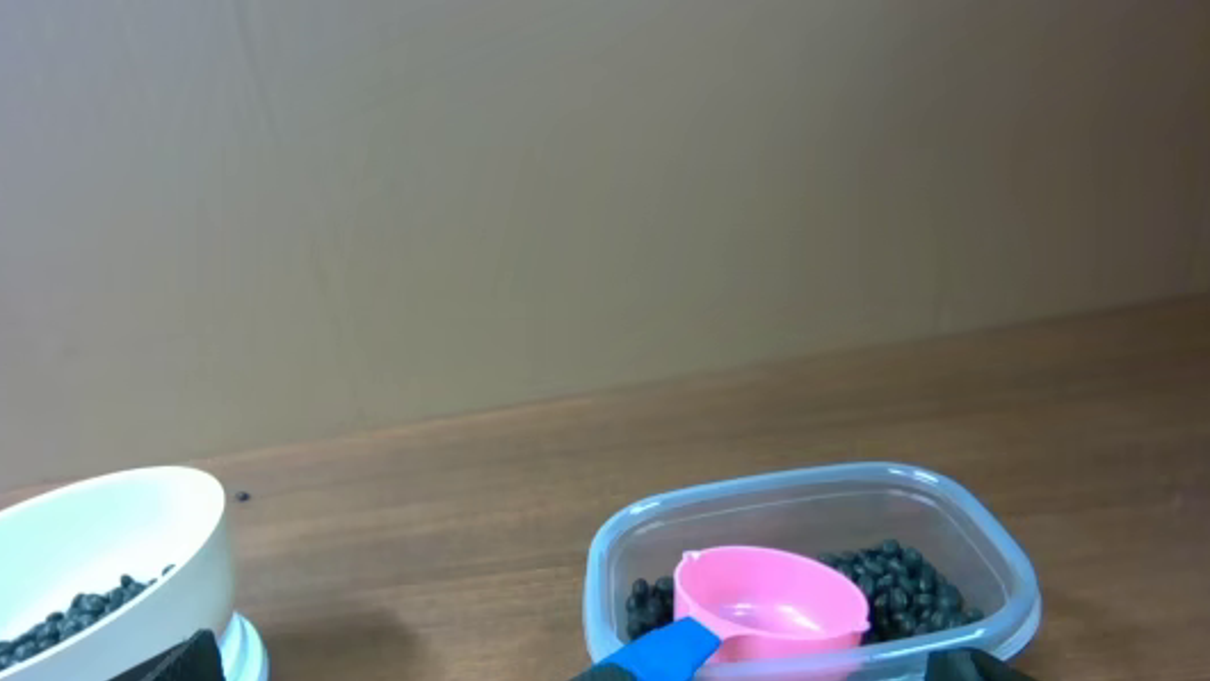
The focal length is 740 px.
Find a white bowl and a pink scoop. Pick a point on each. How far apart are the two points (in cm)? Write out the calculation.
White bowl: pixel (131, 524), depth ≈ 40.1 cm
Pink scoop: pixel (781, 606), depth ≈ 30.1 cm
Gap across the image ≈ 32.8 cm
Depth gap = 40.1 − 30.1 = 10.0 cm
Distance = √(gap across the image² + depth gap²) = √(32.8² + 10.0²) = 34.3 cm
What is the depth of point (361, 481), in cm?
56.8
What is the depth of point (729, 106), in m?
0.530
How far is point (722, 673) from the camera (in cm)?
24.1
